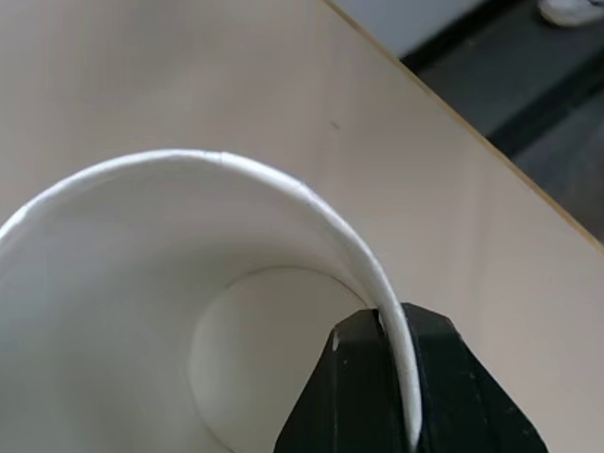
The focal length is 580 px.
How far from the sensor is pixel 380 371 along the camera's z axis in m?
0.07

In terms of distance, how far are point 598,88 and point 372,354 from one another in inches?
41.63

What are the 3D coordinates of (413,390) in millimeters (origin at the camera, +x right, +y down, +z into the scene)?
(13, 19, 65)

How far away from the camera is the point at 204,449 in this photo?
133mm

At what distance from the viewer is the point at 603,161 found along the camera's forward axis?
0.41 m

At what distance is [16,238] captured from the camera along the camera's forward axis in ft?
0.26

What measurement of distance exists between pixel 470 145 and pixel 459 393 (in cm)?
25.7

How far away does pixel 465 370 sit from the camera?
0.07 m

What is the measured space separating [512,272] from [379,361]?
0.720ft

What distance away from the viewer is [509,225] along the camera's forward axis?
0.28m

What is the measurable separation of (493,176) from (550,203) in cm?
3.1

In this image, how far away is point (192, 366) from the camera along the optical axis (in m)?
0.14

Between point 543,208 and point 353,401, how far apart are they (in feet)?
0.80

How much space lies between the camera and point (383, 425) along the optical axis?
6.2 cm

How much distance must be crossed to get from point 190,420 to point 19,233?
74 mm

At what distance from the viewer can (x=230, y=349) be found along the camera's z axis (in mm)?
139

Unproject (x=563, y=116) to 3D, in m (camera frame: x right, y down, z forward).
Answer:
(0.443, -0.187, 0.969)

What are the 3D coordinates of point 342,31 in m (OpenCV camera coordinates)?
(0.025, -0.120, 0.358)
